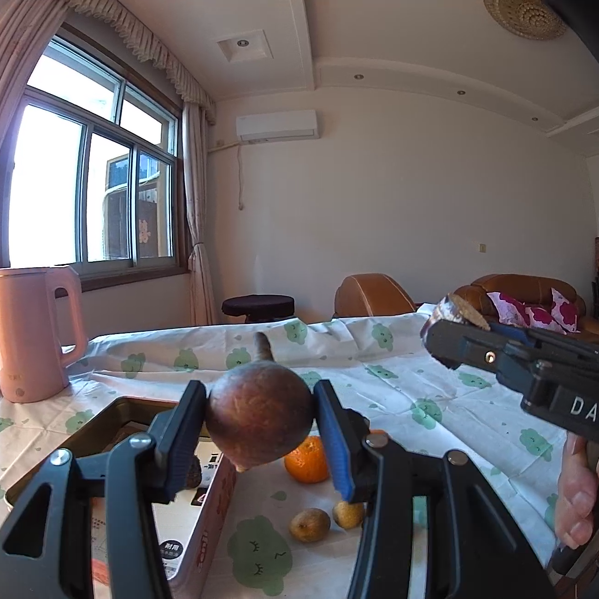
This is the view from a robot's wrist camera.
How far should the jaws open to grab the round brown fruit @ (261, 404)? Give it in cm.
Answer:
Side to side, the width of the round brown fruit @ (261, 404) is about 4.1 cm.
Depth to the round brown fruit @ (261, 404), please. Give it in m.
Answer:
From the lens, the round brown fruit @ (261, 404) is about 0.097 m away.
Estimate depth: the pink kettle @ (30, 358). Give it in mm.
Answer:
From the viewpoint of this photo, the pink kettle @ (30, 358) is 333 mm away.
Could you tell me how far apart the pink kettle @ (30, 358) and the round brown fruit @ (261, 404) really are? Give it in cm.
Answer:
The vector from the pink kettle @ (30, 358) to the round brown fruit @ (261, 404) has a length of 43.3 cm.
